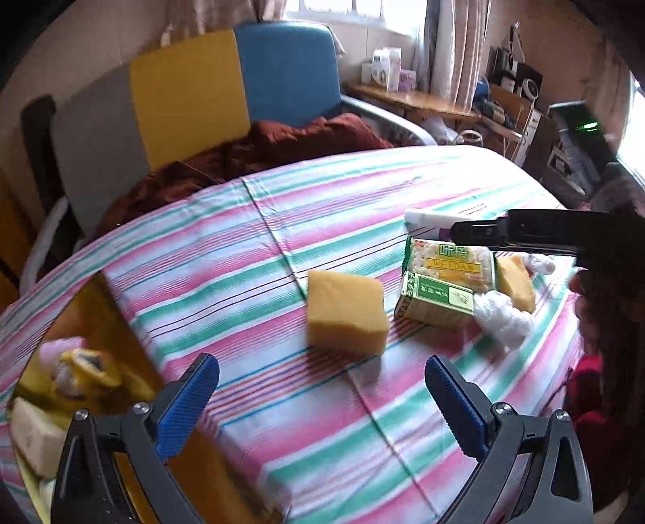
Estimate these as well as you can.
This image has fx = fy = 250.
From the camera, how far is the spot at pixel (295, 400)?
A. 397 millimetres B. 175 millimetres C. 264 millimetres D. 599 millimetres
B. 175 millimetres
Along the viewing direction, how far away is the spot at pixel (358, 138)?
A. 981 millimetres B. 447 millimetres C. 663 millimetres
B. 447 millimetres
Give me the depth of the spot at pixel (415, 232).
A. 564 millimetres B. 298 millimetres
B. 298 millimetres
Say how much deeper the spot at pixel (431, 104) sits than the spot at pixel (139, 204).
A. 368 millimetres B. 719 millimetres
A. 368 millimetres
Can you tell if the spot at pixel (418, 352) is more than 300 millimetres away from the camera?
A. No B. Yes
A. No
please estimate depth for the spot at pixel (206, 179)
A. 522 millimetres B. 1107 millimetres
A. 522 millimetres
